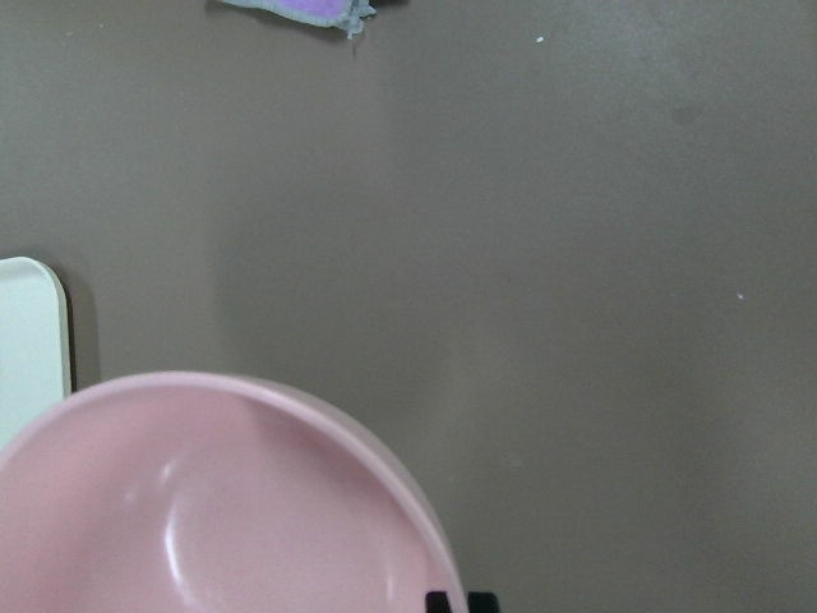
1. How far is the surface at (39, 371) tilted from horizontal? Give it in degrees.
approx. 1°
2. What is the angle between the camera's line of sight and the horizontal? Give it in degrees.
approx. 72°
